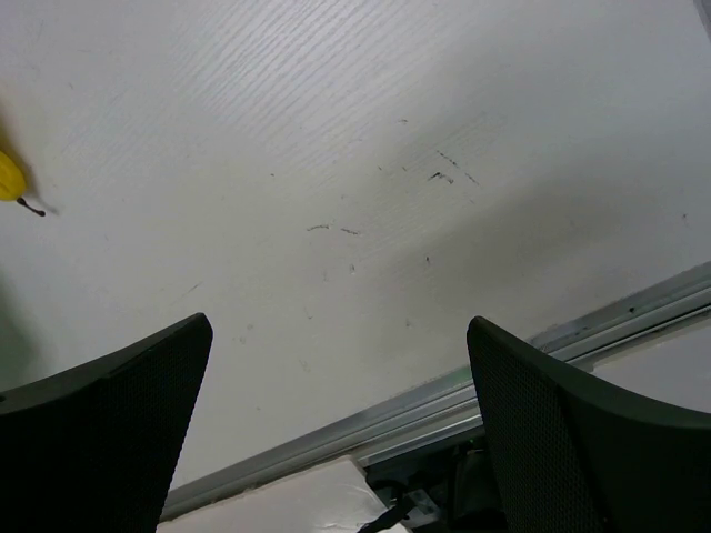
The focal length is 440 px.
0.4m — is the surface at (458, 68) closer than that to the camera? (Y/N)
Y.
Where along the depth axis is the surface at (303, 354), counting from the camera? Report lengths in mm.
332mm.
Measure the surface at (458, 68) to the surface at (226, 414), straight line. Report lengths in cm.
32.0cm.
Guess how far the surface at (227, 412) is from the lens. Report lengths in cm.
37.3cm.
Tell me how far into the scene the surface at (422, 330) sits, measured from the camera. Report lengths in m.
0.302m.
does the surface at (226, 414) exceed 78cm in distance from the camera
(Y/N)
N.
